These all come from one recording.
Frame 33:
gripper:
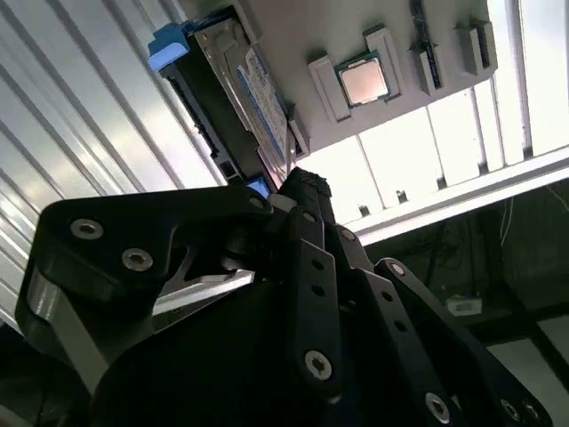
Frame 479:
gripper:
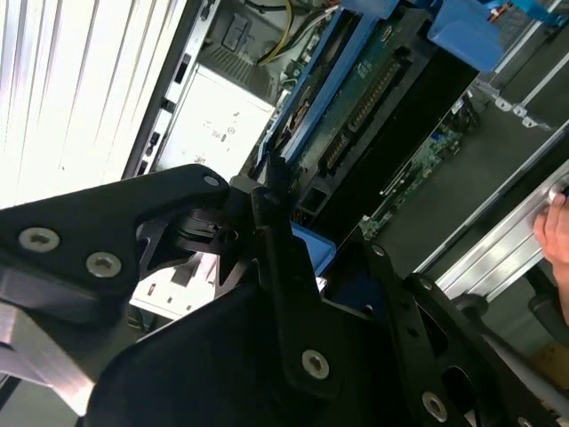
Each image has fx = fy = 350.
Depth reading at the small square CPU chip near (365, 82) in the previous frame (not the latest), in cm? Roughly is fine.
28 cm
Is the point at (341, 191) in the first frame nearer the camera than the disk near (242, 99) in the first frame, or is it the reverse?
the disk near (242, 99) in the first frame
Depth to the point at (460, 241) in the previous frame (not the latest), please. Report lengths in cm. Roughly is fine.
136 cm
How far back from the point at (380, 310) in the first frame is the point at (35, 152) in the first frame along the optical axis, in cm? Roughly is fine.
26 cm
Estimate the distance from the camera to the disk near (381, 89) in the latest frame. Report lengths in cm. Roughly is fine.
10 cm
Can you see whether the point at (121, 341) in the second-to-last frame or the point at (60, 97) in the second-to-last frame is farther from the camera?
the point at (60, 97) in the second-to-last frame
